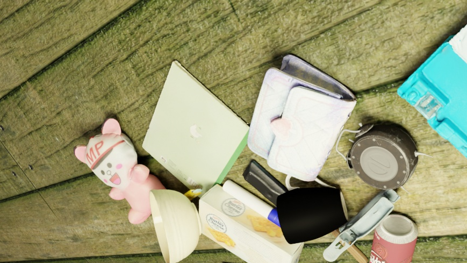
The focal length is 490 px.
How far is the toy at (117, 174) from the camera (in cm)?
103.4
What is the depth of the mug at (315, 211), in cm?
79.4
